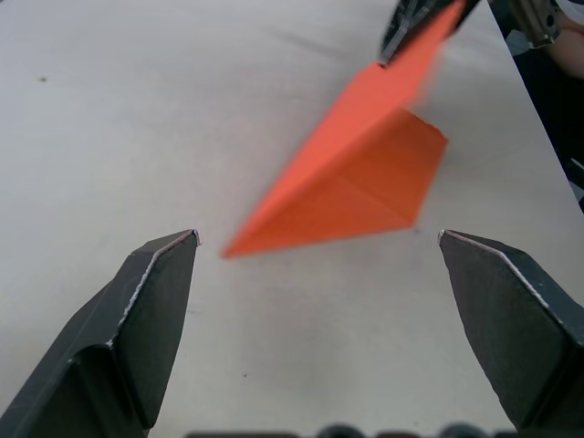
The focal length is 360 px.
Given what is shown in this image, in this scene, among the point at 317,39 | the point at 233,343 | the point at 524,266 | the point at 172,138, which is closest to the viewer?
the point at 524,266

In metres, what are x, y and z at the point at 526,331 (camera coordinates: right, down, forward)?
(0.044, 0.021, 0.066)

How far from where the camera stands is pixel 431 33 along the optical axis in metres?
0.162

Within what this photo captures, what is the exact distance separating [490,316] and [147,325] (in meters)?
0.071

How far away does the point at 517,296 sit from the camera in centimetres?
6.9

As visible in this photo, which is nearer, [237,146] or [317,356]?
[317,356]

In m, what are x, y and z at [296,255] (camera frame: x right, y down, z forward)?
(0.002, 0.016, 0.155)

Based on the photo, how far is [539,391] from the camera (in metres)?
0.063

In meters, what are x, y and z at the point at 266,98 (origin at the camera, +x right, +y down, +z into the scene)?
(-0.014, -0.070, 0.210)

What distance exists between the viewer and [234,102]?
8.04 inches

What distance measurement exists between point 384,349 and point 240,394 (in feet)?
0.188

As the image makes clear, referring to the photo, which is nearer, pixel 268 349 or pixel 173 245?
pixel 173 245

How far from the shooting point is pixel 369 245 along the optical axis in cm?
16.6

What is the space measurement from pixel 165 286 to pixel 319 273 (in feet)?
0.283

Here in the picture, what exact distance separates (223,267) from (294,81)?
0.442ft

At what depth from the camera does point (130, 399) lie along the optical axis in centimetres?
6.3

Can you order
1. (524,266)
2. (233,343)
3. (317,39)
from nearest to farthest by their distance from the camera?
(524,266)
(233,343)
(317,39)

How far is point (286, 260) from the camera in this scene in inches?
6.01

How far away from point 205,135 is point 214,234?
6.1 cm

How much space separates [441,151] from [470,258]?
14.9cm

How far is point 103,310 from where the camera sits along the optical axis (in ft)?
0.203

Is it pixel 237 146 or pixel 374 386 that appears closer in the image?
pixel 374 386

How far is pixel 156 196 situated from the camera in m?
0.158
